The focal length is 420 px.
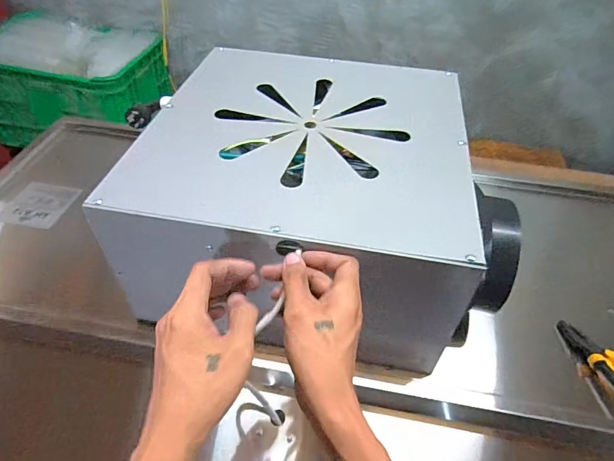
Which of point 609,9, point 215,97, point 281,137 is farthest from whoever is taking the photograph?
point 609,9

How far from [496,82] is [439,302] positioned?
40.94 inches

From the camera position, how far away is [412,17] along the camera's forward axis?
1.206m

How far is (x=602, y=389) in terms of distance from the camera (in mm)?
523

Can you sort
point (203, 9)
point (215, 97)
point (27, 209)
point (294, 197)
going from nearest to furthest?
point (294, 197), point (215, 97), point (27, 209), point (203, 9)

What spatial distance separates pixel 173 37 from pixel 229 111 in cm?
95.8

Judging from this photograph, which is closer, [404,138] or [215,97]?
[404,138]

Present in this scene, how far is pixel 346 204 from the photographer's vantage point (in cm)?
44.0

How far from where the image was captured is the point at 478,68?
1.269 metres

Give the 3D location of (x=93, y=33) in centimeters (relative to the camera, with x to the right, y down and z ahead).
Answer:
(-65.1, -60.0, 127.4)

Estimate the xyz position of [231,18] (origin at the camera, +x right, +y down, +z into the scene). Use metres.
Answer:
(-0.235, -0.660, 1.295)

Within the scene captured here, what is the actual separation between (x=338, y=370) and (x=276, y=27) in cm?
122.6

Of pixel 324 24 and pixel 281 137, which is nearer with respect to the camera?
pixel 281 137

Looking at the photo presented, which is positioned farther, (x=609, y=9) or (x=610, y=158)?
(x=610, y=158)

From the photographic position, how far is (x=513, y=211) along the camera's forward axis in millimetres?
484

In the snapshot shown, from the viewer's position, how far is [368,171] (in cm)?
47.6

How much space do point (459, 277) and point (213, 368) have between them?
0.319 meters

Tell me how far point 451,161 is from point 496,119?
0.983m

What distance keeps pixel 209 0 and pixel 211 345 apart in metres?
1.257

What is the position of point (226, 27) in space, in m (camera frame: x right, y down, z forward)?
(-0.254, -0.640, 1.312)

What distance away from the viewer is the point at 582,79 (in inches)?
50.34

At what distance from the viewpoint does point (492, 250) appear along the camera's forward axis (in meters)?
0.470

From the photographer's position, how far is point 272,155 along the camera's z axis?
0.489 metres
